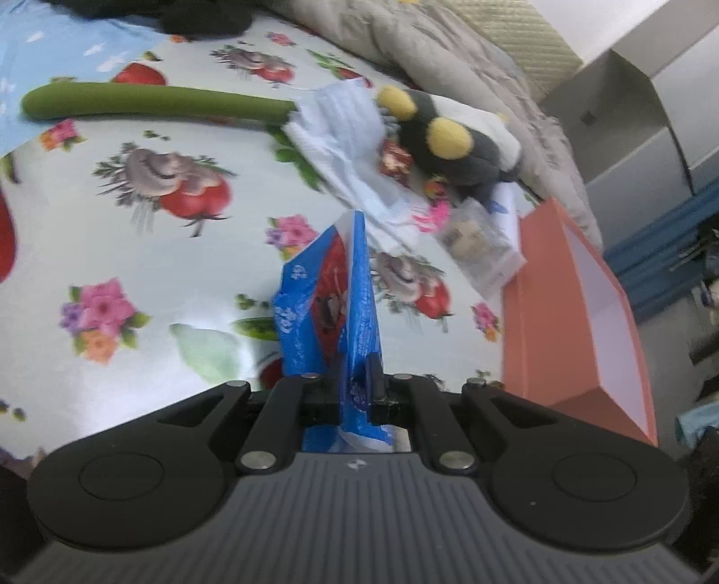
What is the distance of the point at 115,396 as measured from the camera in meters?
0.151

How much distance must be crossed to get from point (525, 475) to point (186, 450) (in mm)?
67

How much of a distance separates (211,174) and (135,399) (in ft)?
0.650

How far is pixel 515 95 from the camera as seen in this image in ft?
2.918

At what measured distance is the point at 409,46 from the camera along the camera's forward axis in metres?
0.558

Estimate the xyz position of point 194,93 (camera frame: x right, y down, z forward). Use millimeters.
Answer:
(-162, -187, 264)

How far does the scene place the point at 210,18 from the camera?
1.062 ft

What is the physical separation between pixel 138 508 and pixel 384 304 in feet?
0.932

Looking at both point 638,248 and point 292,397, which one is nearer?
point 292,397

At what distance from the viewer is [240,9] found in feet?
1.177

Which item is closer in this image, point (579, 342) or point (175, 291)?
point (175, 291)

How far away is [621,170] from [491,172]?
1889 millimetres

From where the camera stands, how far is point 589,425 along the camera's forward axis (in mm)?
61

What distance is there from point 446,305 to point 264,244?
8.26 inches

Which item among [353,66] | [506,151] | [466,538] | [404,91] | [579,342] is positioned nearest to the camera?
[466,538]

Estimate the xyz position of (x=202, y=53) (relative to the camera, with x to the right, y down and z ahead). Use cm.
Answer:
(-20.9, -30.8, 33.7)

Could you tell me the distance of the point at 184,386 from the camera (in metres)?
0.183

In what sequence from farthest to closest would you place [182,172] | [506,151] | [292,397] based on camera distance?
1. [506,151]
2. [182,172]
3. [292,397]

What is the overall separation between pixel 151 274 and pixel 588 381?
38.3cm

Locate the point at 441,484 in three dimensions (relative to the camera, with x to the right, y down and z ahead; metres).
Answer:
(0.015, 0.036, 0.051)

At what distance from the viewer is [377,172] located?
37.4 cm

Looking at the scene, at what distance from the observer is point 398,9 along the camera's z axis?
0.871 metres

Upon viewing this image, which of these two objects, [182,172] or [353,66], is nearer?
[182,172]
